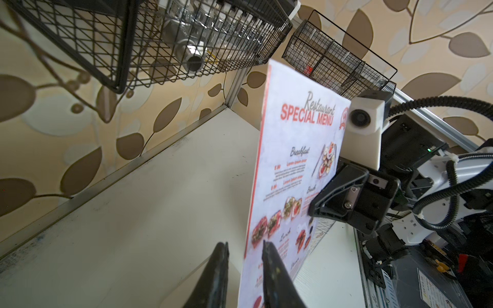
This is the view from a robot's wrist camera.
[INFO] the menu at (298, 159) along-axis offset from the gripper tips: 1.7 in
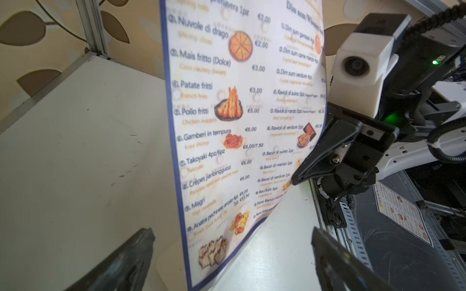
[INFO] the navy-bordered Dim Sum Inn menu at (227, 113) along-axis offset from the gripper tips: 1.7 in
